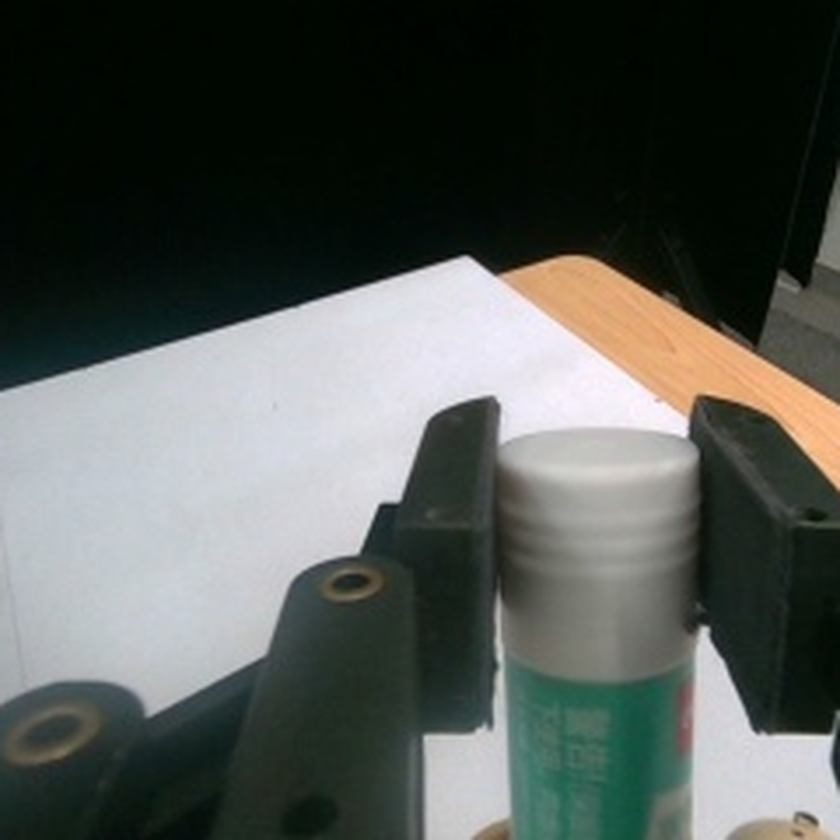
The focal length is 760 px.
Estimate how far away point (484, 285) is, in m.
0.50
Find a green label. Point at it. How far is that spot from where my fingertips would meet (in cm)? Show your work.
Where the fingertips would meet: at (587, 463), depth ≈ 11.2 cm
Green label: at (596, 733), depth ≈ 8.7 cm
Ahead = object depth - fingertip depth = 8.7 - 11.2 = -2.5 cm
Right of the fingertips ≈ -0.1 cm
Down from the fingertips ≈ 2.9 cm
Distance = √(ahead² + right² + down²) = √((-2.5)² + (-0.1)² + 2.9²) = 3.8 cm
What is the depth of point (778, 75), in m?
1.09
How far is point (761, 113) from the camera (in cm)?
112.5
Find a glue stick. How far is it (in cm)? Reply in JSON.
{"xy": [596, 484], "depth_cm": 8.6}
